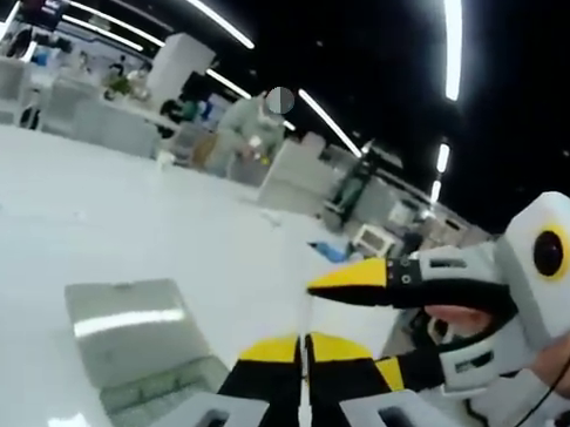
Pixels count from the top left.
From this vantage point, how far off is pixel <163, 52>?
168.4 in
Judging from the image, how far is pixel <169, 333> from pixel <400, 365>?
10.8 in
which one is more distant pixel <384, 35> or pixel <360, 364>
Pixel <384, 35>
